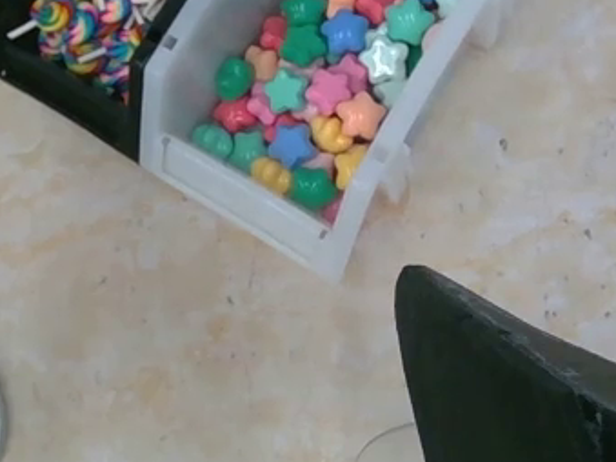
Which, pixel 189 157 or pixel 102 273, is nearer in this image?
pixel 189 157

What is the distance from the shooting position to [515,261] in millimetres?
391

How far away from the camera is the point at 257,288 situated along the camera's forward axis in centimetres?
41.3

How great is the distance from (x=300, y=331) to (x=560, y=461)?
314mm

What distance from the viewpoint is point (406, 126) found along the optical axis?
0.333m

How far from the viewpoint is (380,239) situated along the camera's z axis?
15.94 inches

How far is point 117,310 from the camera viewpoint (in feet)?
1.394

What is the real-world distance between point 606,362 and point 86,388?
0.358 metres

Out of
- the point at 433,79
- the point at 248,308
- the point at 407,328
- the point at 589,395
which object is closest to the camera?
the point at 589,395

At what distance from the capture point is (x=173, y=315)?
418mm

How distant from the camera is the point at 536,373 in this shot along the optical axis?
0.100 metres

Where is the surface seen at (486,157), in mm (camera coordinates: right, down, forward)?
(86, -37, 402)

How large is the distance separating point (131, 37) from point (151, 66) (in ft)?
0.234

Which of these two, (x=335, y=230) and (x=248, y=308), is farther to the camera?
(x=248, y=308)

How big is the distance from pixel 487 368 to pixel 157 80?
0.916ft

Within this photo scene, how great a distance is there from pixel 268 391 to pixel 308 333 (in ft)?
0.116

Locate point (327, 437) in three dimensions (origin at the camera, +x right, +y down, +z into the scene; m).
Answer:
(0.008, 0.099, 0.393)

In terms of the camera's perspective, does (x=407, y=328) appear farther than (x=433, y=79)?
No

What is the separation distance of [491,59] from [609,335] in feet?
0.468

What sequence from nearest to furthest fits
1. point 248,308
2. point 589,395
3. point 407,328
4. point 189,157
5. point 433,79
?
point 589,395 → point 407,328 → point 433,79 → point 189,157 → point 248,308

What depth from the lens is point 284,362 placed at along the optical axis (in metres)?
0.403

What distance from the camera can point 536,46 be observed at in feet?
1.334

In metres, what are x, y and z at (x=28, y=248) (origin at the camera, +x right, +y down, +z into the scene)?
(-0.163, 0.011, 0.442)
